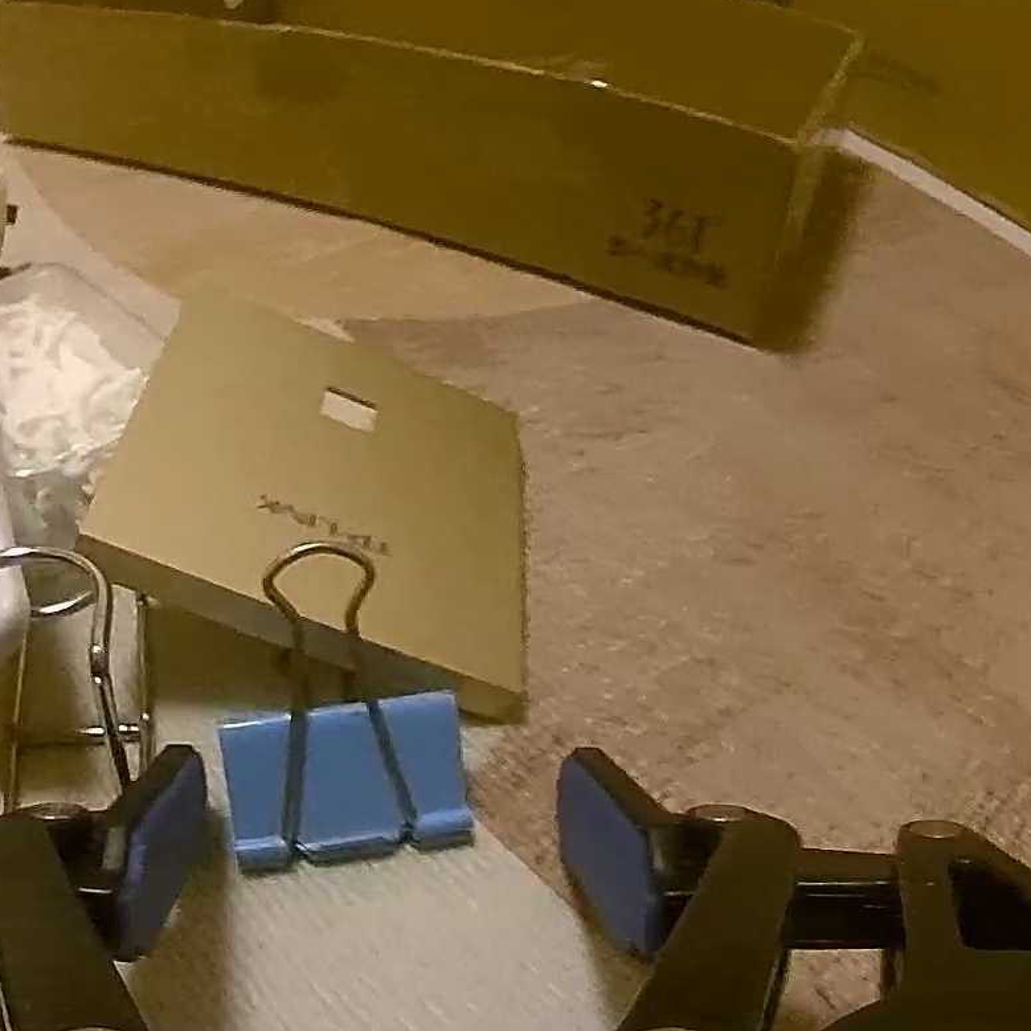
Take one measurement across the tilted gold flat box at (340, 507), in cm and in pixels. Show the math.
Actual span ~ 8.7 cm
Edges: (129, 419), (527, 585)
Span in pixels = sqrt((527 - 129)**2 + (585 - 419)**2) = 431 px
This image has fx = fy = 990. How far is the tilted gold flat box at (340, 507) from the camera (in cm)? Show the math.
Depth = focal length * actual span / span in pixels = 990 * 8.7 / 431 = 20.0 cm
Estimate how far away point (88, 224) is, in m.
0.334
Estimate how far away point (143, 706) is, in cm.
18.4
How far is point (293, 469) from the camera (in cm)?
19.3
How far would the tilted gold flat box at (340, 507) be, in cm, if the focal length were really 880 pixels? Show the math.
Depth = focal length * actual span / span in pixels = 880 * 8.7 / 431 = 17.8 cm
